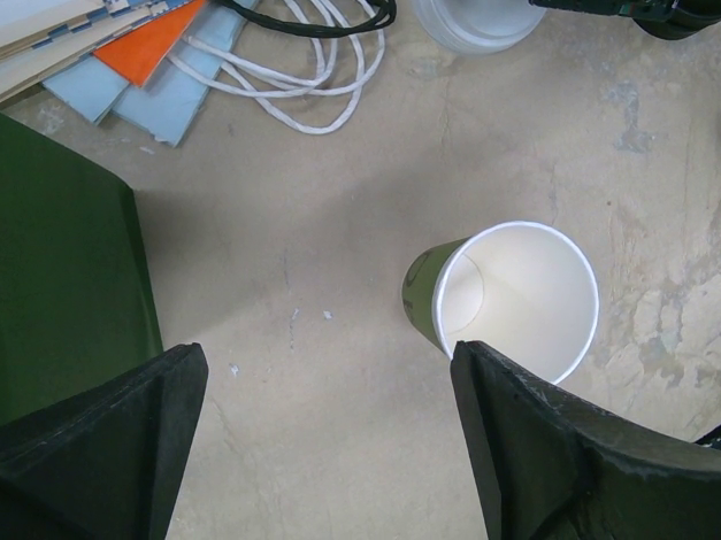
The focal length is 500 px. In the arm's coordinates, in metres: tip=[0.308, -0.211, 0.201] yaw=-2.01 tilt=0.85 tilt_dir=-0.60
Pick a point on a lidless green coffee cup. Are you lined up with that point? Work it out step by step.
Lidless green coffee cup: at (506, 305)
Spot straight below the gripper: (291, 308)
Error right in the picture ~ 0.141 m
Error up in the picture ~ 0.002 m
Picture right, in the arm's axes = (cos(yaw), sin(yaw)) = (cos(-2.01), sin(-2.01)) = (-0.425, -0.905)
Picture up, in the arm's axes = (-sin(yaw), cos(yaw)) = (0.905, -0.425)
Move = error right * picture right + error up * picture up = 0.141 * (-0.425, -0.905) + 0.002 * (0.905, -0.425) = (-0.058, -0.128) m
New position = tip + move = (0.308, -0.211) + (-0.058, -0.128) = (0.250, -0.339) m
Distance to move = sqrt((-0.058)**2 + (-0.128)**2) = 0.141 m
Lined up (within 0.02 m)? 0.141 >= 0.02, so no
